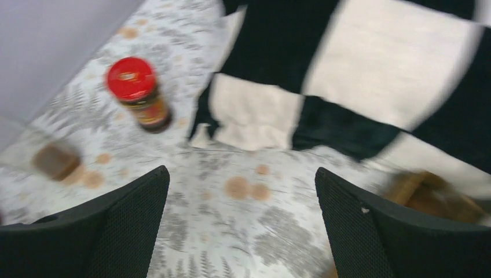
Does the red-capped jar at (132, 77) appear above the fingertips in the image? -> yes
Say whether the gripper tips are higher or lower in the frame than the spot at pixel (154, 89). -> lower
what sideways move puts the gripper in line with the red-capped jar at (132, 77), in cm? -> 14.9 left
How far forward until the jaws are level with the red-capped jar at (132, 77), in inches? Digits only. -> 7.6
